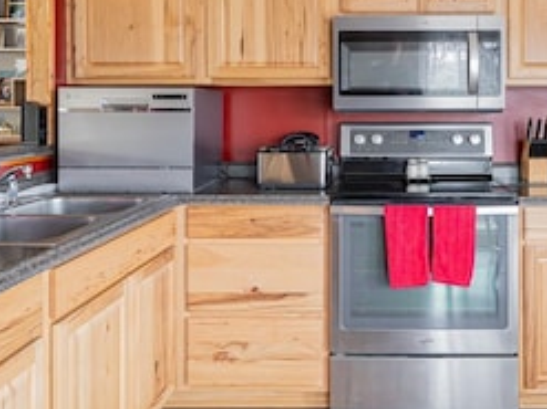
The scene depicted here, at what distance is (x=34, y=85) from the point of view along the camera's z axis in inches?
140

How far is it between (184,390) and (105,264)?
109 cm

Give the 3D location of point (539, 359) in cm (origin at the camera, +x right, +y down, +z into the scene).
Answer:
(109, 63, 317)

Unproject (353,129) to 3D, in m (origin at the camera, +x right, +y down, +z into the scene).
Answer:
(0.37, -0.35, 3.64)

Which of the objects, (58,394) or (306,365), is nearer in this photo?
(58,394)

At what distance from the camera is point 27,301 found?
6.62ft

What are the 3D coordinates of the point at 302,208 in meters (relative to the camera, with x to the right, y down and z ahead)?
(0.13, 0.01, 3.28)

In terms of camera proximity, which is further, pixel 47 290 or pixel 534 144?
pixel 534 144

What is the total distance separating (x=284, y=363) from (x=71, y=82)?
154 centimetres

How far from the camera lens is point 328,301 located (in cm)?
329

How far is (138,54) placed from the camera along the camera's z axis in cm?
357

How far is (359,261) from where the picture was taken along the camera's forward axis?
3.22 m

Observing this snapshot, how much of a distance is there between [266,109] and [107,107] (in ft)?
2.60

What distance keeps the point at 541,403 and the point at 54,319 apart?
2041 mm

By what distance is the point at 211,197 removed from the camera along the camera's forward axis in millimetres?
3324

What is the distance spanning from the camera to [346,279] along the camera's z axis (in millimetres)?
3235

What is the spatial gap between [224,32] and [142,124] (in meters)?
0.54

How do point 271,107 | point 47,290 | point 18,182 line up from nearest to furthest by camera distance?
1. point 47,290
2. point 18,182
3. point 271,107

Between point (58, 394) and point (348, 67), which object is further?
point (348, 67)

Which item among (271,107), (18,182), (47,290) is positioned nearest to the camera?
(47,290)

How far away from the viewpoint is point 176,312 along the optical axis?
10.9ft

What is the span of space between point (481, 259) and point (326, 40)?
1169 millimetres

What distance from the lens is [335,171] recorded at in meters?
3.79
